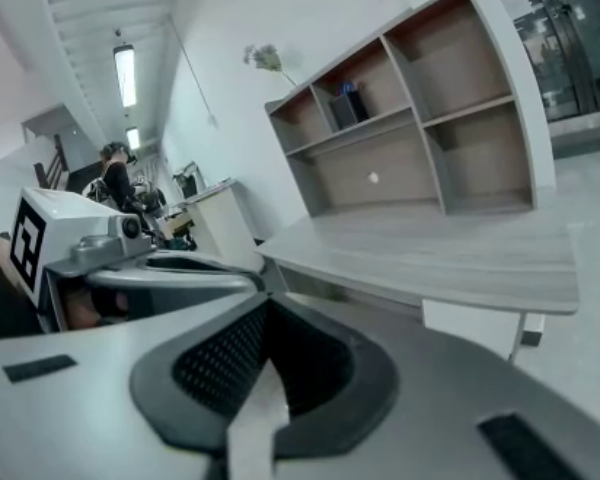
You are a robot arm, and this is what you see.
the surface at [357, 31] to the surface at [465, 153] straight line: 45.6 cm
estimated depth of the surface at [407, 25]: 34.6 cm
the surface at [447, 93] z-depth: 42.2 cm
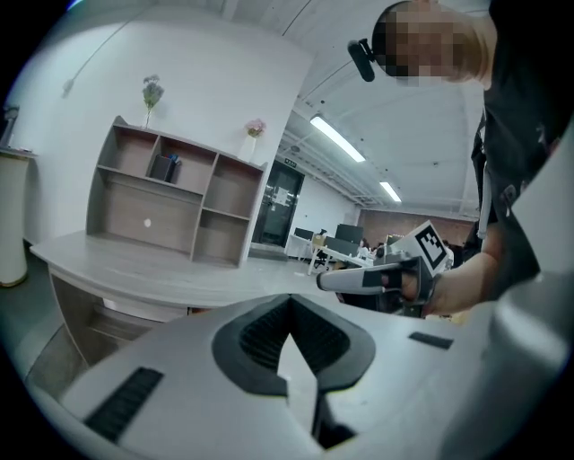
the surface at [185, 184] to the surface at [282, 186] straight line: 230.3 cm
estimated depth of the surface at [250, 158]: 69.2 cm
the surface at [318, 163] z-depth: 246.0 cm
